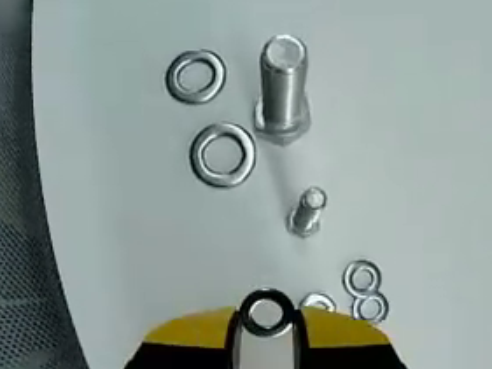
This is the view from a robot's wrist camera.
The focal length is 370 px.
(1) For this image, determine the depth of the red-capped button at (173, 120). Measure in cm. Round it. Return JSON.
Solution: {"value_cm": null}
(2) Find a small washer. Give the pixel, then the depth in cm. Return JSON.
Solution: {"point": [267, 313], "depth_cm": 14}
